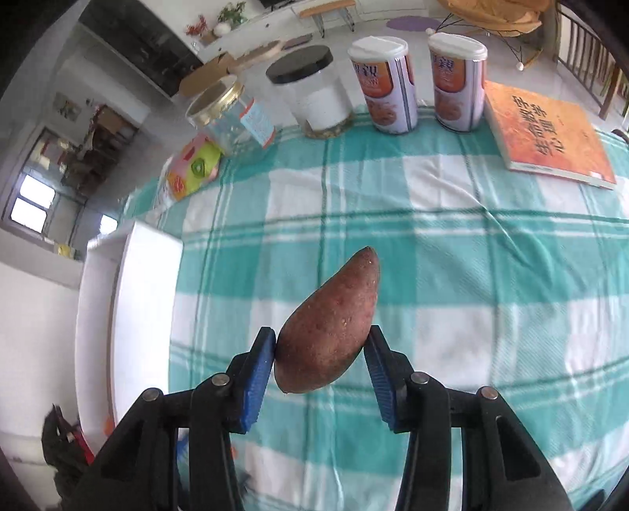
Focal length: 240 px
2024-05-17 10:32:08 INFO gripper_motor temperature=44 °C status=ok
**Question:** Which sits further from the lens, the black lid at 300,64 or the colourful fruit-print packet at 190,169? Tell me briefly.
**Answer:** The colourful fruit-print packet is more distant.

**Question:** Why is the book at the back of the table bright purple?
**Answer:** The book at the back is actually orange, not purple.

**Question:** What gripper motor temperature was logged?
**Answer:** The logged gripper motor temperature was 44 °C.

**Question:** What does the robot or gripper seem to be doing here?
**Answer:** It seems to be picking up or placing a sweet potato, which is between its jaws.

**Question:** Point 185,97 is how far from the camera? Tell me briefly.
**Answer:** 223 cm.

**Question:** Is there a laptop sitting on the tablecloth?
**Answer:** No, there is no laptop on the tablecloth.

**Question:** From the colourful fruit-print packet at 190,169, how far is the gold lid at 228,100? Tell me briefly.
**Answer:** It comes to 17 cm.

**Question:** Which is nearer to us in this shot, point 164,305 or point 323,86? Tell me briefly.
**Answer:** Looks like point 323,86.

